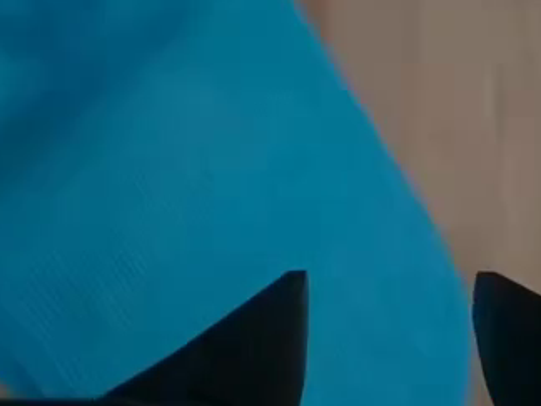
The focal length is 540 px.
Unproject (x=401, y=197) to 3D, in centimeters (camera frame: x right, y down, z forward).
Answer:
(5.3, -0.2, 21.3)

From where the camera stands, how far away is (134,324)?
171 millimetres

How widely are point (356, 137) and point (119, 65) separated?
8.8 centimetres

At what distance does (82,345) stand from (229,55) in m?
0.106

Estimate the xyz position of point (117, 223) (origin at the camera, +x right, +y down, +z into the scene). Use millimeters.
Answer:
(-46, 6, 174)

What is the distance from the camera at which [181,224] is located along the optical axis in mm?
181

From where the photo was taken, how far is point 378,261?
0.204m

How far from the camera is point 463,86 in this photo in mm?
238

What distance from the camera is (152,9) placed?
0.616ft

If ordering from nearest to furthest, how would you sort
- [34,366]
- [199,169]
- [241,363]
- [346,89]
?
1. [241,363]
2. [34,366]
3. [199,169]
4. [346,89]

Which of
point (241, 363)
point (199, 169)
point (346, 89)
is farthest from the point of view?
point (346, 89)

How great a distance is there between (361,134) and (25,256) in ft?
0.400

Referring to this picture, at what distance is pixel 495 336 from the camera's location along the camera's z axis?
0.090 meters

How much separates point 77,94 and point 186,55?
0.038 metres

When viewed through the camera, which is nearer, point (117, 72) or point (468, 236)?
point (117, 72)

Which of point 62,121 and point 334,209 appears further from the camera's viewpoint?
point 334,209

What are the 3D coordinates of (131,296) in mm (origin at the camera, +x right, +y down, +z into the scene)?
(-41, 28, 172)

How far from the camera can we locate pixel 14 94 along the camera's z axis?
16.9 cm

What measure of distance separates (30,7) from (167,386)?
0.148m

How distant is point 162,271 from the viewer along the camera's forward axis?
0.579 ft

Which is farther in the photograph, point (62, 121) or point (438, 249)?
point (438, 249)

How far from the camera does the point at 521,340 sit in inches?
3.12

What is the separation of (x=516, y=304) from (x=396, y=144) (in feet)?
0.466
